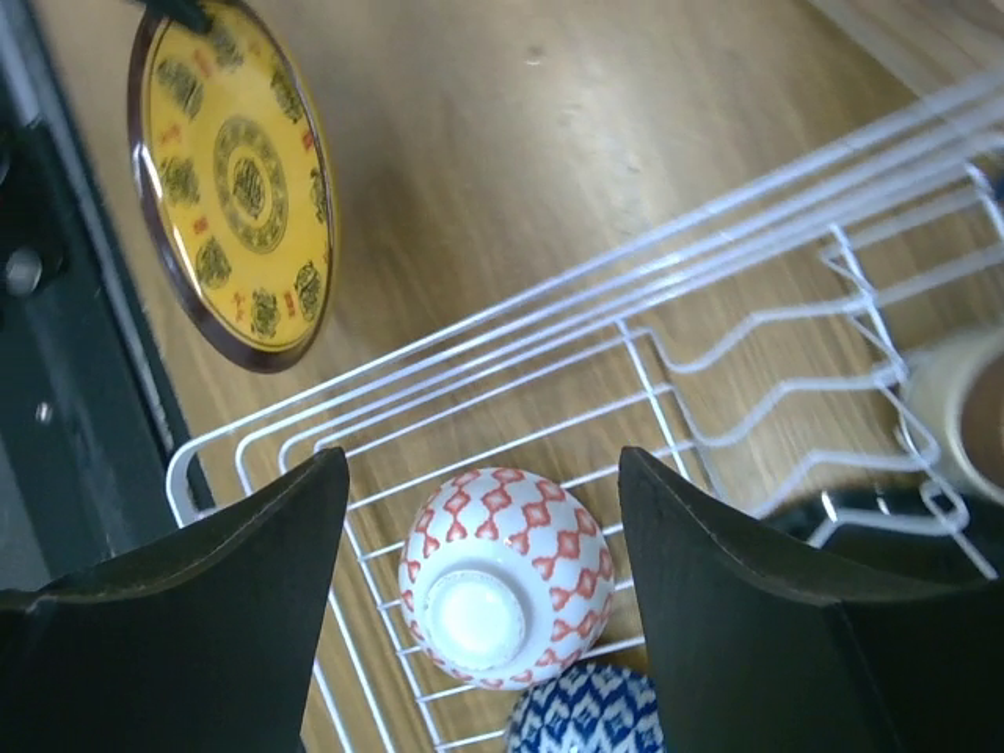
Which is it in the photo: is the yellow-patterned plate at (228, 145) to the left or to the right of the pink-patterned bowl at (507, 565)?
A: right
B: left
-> B
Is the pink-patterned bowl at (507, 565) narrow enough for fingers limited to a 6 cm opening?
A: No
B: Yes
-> A
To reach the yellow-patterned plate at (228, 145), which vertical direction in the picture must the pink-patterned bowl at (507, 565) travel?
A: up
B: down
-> A
